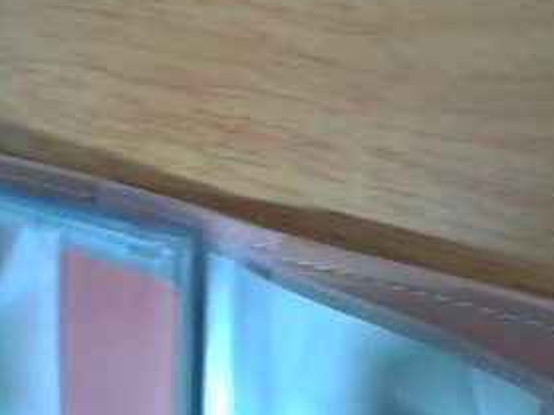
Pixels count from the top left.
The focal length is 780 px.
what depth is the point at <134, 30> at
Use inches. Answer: 5.0 inches
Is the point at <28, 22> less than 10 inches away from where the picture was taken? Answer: Yep
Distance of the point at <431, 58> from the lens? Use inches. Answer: 3.9 inches
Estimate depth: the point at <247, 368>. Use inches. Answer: 4.6 inches
